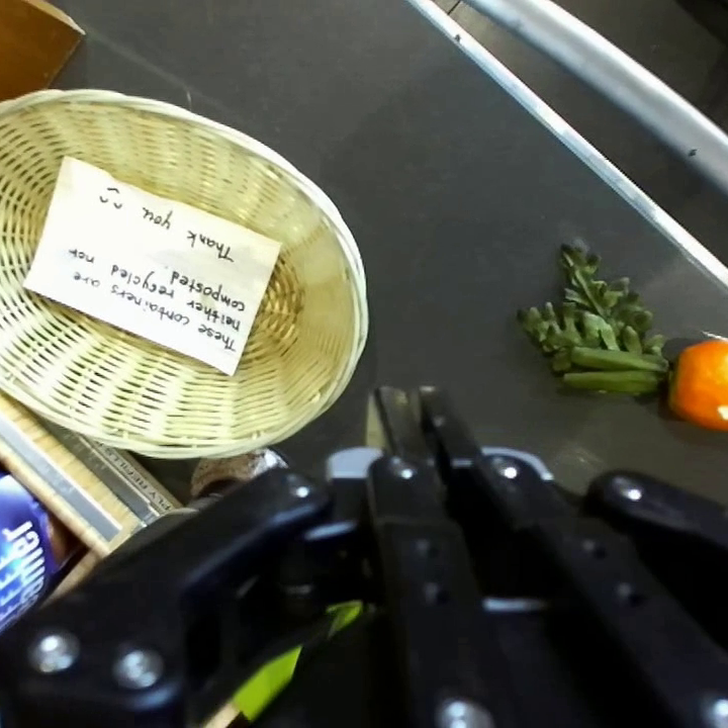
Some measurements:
Is the note near (156, 266)'s width bigger than 40mm? Answer: Yes.
How far is the basket from me, looking through this camera? Answer: 403mm.
distance from camera to the note near (156, 266)? Answer: 408mm.
From end to end, how long is the note near (156, 266)? Answer: 127mm.
